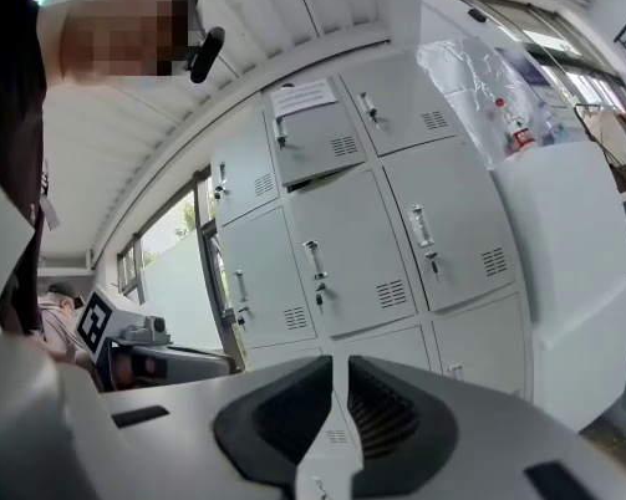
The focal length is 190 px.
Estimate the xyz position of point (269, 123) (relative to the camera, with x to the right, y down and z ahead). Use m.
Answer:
(-0.179, -0.492, 0.670)

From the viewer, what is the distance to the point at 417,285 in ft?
1.42

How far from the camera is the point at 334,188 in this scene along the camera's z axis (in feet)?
1.76

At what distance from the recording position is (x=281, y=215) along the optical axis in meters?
0.60

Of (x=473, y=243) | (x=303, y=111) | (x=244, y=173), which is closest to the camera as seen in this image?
(x=473, y=243)

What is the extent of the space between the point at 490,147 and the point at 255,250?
83.8 cm

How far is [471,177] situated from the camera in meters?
0.40

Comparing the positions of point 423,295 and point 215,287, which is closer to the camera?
point 423,295

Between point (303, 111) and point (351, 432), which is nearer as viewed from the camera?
point (351, 432)

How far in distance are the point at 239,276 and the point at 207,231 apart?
1.38 m

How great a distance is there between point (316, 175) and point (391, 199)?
0.737 ft

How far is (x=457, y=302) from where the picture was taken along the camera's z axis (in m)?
0.38

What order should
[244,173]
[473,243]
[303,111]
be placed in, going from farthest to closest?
[244,173], [303,111], [473,243]

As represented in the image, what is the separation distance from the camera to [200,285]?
175.1 cm

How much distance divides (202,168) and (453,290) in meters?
2.46

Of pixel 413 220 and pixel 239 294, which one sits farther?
pixel 239 294

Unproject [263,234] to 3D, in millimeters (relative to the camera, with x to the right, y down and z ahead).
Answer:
(-163, -52, 616)

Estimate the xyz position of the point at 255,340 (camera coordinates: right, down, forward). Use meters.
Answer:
(-0.202, 0.304, 0.596)

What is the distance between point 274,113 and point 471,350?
0.97 m

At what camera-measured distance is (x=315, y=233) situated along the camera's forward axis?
0.54 m

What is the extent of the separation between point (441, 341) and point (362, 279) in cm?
27.5

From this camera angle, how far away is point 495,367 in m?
0.32

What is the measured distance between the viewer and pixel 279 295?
577mm
